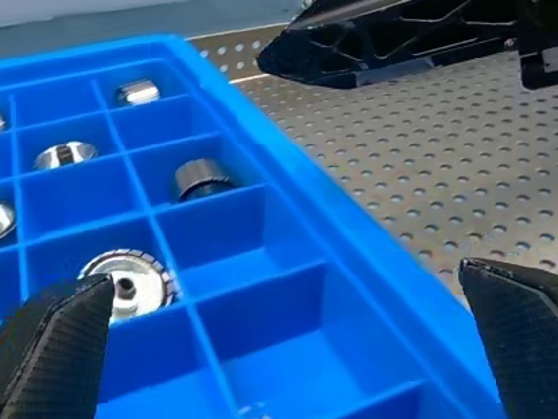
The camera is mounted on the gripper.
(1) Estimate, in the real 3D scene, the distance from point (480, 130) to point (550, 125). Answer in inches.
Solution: 1.9 inches
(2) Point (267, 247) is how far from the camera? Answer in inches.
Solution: 9.3 inches
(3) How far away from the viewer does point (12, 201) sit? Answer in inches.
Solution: 8.6 inches
